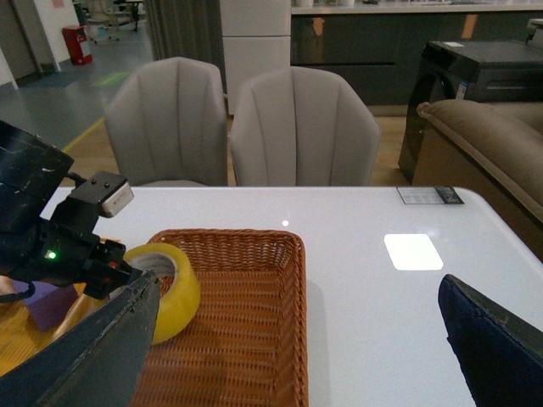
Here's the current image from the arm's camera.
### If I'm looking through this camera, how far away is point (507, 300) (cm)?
54.2 cm.

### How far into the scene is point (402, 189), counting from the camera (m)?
0.824 m.

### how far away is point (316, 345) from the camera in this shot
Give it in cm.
45.5 cm.

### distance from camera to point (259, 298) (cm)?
50.5 cm.

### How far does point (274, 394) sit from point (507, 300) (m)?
0.416 m.

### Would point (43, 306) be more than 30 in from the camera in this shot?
No.

